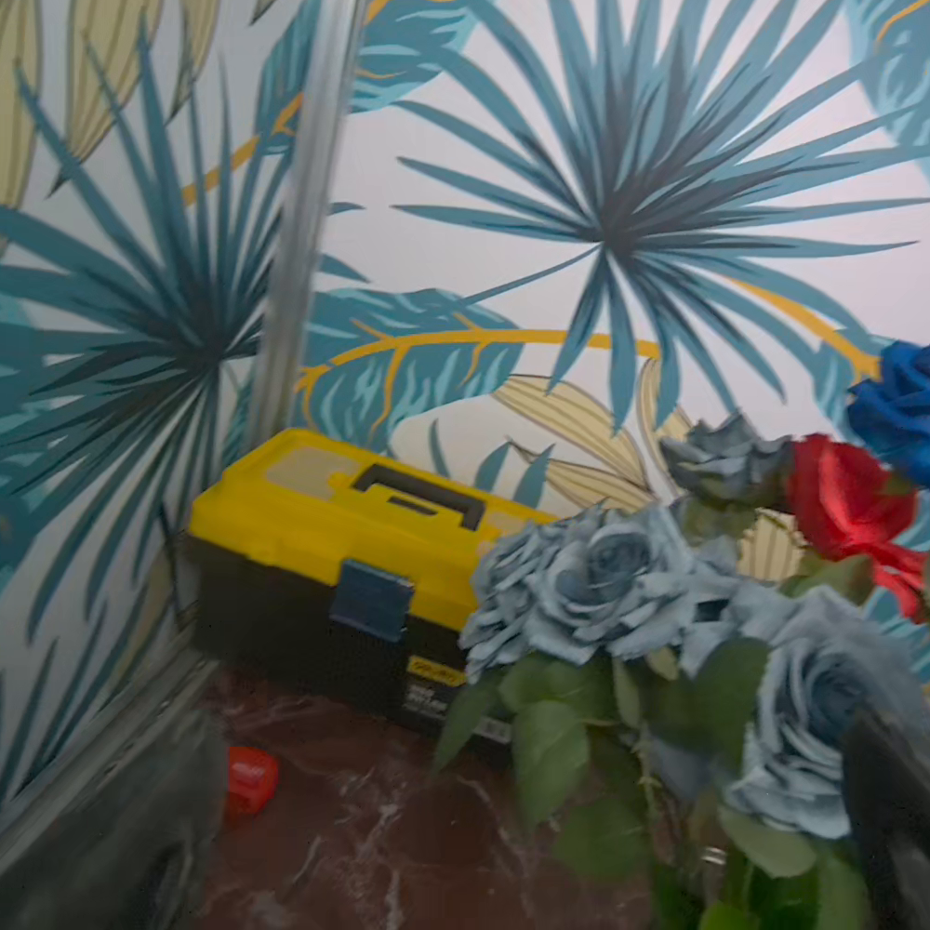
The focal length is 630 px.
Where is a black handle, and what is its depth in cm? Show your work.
Position in the image: (389, 477)
Opposite edges: (360, 473), (481, 516)
Span in pixels = √((481 − 360)² + (516 − 473)²) = 128 px
True span ≈ 13.1 cm
Distance = focal length × true span / span in pixels = 630 × 13.1 / 128 = 64.5 cm
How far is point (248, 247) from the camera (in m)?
0.586
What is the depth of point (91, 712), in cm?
55.7
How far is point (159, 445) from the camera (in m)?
0.538
